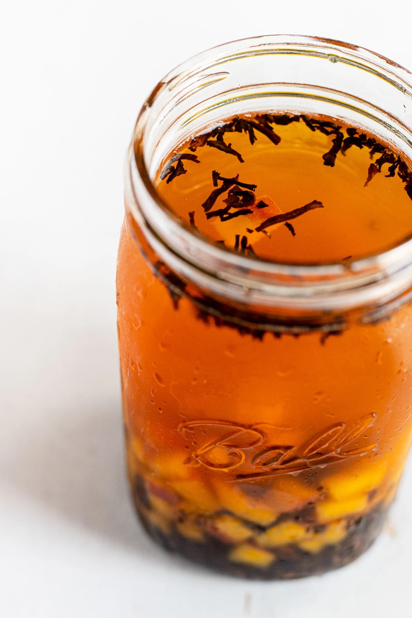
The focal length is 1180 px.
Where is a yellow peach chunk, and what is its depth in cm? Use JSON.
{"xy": [354, 482], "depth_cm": 34.7}
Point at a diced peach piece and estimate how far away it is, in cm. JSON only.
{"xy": [243, 504], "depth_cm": 34.9}
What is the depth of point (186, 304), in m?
0.304
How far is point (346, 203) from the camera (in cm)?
33.8
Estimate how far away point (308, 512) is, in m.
0.353
